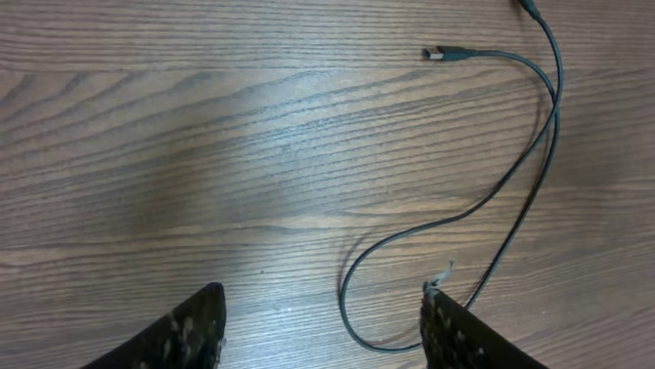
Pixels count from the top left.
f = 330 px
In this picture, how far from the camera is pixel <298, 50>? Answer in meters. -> 0.267 meters
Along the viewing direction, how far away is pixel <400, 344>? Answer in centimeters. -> 32.9 centimeters
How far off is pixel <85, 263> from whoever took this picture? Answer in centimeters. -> 25.0 centimeters
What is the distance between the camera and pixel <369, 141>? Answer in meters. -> 0.292 meters
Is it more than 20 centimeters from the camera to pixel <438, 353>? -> No
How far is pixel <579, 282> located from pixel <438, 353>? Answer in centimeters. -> 39.6 centimeters
